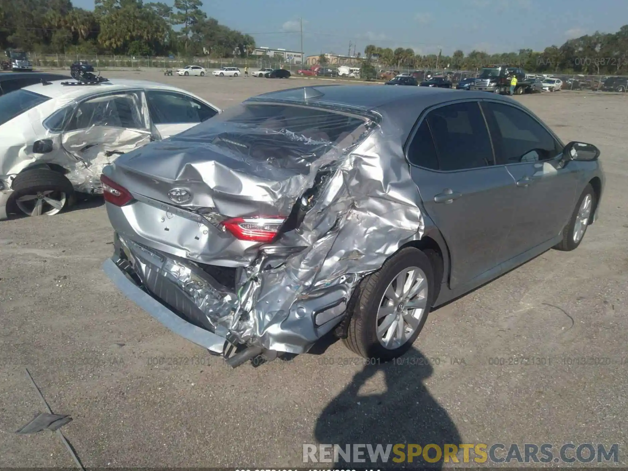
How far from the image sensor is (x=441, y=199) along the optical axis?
3320 mm

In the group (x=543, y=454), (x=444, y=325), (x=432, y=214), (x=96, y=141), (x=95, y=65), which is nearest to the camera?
(x=543, y=454)

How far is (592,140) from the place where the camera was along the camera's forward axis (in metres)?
14.0

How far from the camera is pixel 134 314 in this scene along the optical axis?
13.1ft

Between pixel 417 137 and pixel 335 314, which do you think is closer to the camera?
pixel 335 314

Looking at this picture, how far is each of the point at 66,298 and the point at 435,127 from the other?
326cm

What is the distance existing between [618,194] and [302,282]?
738cm

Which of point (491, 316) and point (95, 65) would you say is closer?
point (491, 316)

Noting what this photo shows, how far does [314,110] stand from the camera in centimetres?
369

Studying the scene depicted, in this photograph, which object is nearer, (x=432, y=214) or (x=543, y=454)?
(x=543, y=454)

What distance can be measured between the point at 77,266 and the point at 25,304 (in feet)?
2.61

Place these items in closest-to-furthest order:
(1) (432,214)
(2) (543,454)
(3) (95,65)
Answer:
(2) (543,454)
(1) (432,214)
(3) (95,65)

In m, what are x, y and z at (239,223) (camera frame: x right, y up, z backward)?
(-0.40, 0.06, -2.72)

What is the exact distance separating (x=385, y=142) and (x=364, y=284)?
35.0 inches

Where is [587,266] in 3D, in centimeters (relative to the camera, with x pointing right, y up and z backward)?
(278, -32, -520)

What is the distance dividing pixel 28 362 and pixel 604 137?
51.2 ft

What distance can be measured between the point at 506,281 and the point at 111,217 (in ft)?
11.5

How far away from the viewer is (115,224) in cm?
340

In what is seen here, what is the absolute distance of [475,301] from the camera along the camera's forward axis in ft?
14.4

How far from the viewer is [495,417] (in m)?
2.98

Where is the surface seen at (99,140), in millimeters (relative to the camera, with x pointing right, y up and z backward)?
(-2745, 1213, -6521)

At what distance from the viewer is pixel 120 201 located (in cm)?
329

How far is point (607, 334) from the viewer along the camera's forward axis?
3.92 metres
